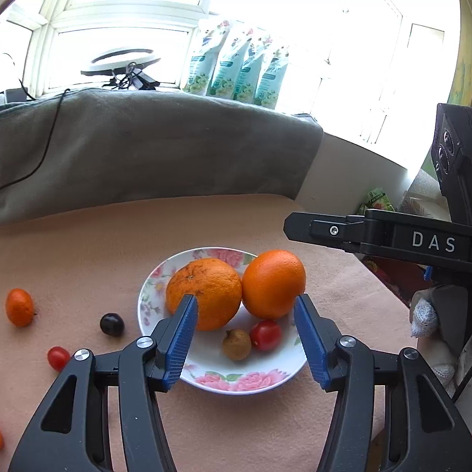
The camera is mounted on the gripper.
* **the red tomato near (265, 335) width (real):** 0.030 m.
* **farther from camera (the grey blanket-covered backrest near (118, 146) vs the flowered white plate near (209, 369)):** The grey blanket-covered backrest.
